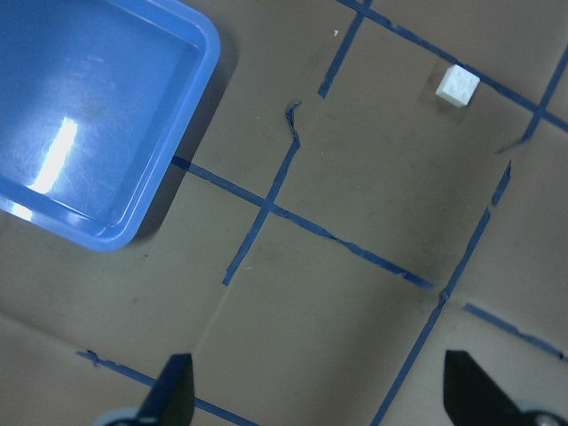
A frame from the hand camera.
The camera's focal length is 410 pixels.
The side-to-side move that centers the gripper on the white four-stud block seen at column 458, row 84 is 0.171 m to the right.
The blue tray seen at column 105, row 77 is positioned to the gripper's left.
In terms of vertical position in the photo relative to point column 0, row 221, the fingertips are further down.
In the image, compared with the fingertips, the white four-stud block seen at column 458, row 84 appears higher.
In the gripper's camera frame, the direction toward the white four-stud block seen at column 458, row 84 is up.
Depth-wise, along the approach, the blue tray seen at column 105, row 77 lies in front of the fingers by 0.287 m.
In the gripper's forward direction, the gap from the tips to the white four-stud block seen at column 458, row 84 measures 0.304 m.
